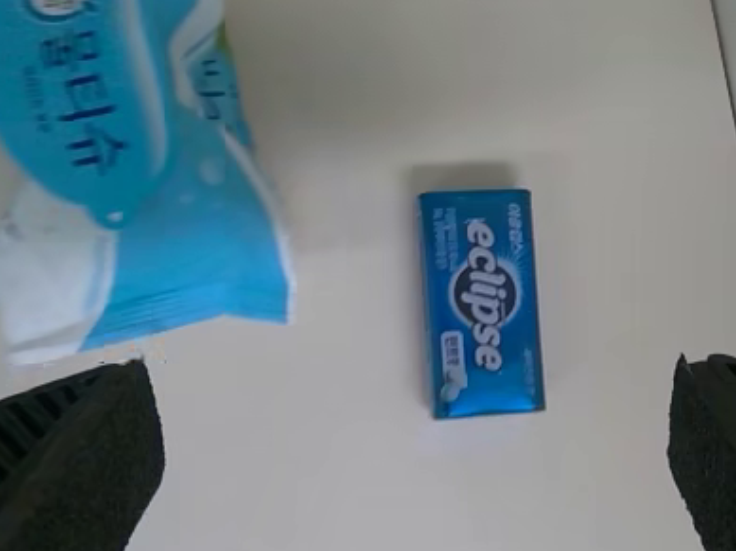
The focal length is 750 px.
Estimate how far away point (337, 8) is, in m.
0.26
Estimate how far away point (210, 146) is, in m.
0.20
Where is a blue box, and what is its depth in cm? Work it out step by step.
Location: (477, 233)
Endpoints: (473, 191), (488, 414)
Span in the image = √((488 − 473)² + (414 − 191)²) = 224 px
Actual span ≈ 7.4 cm
Depth = focal length × actual span / span in the image = 750 × 7.4 / 224 = 24.8 cm
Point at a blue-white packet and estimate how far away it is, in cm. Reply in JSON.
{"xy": [140, 230], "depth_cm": 20.4}
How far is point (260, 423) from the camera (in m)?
0.25
